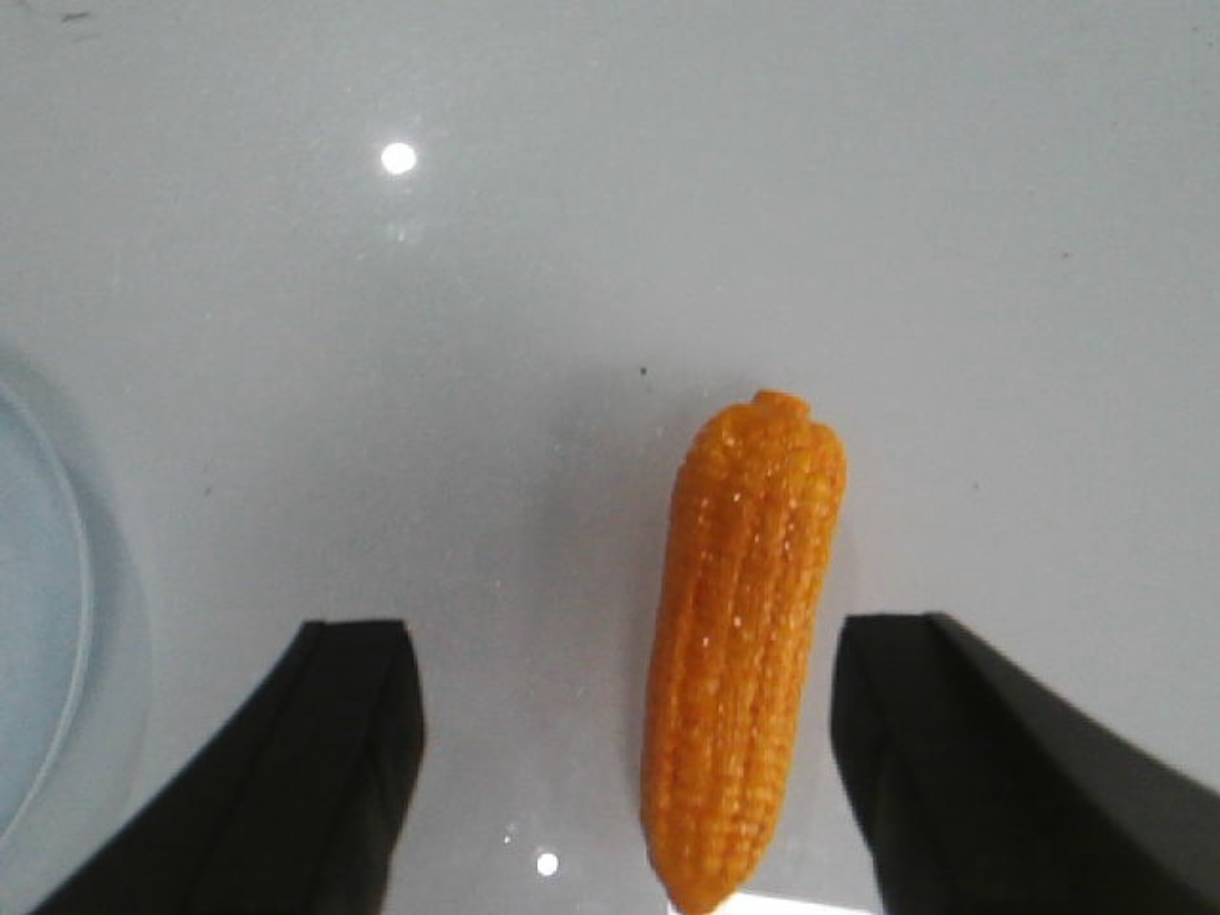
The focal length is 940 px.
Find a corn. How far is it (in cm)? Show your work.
Pixel: (759, 485)
Edges: (656, 638), (806, 667)
Size in the image = √((806 − 656)² + (667 − 638)²) = 153 px
Real size ≈ 4.0 cm
Depth = focal length × real size / size in the image = 940 × 4.0 / 153 = 24.6 cm
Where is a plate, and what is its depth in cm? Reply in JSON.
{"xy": [44, 553], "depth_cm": 28.6}
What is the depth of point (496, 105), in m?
0.322
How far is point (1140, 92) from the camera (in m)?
0.325
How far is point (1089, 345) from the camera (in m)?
0.304
